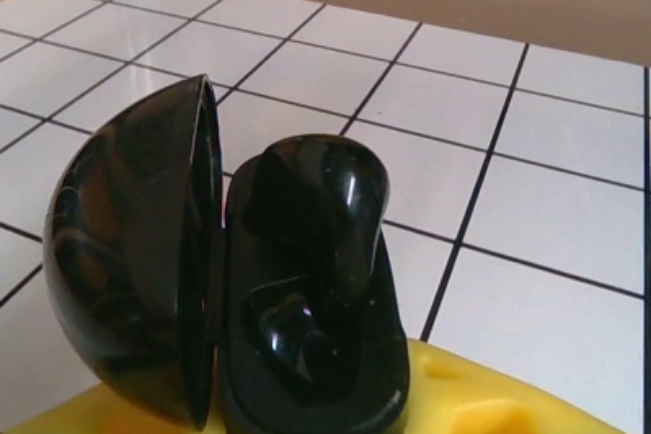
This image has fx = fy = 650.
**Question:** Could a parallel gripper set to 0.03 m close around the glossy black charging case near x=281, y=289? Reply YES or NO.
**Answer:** NO

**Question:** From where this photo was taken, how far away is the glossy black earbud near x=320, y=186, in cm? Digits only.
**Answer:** 7.3

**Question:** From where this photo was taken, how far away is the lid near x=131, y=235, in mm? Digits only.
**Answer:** 64

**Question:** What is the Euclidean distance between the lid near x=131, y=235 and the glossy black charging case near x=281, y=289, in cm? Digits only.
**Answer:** 1.8

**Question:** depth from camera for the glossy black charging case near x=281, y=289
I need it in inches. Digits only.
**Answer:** 2.8

